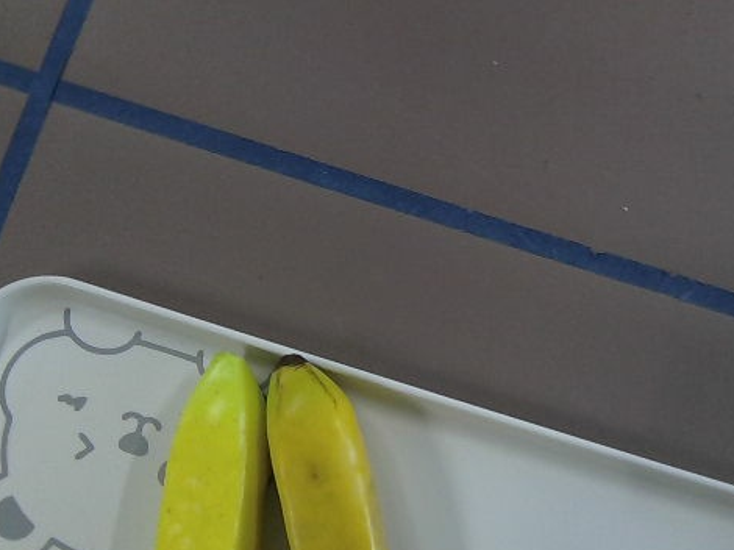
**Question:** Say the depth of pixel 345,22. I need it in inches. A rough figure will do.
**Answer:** Maybe 12 inches.

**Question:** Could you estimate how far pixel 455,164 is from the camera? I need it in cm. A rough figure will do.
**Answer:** I'd say 30 centimeters.

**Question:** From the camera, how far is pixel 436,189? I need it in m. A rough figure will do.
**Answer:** It's 0.30 meters away.

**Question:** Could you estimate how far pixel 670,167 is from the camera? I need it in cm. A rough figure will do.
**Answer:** It's 30 centimeters away.

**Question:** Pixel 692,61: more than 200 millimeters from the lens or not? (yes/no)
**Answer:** yes

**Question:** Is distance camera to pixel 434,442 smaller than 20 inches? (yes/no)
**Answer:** yes

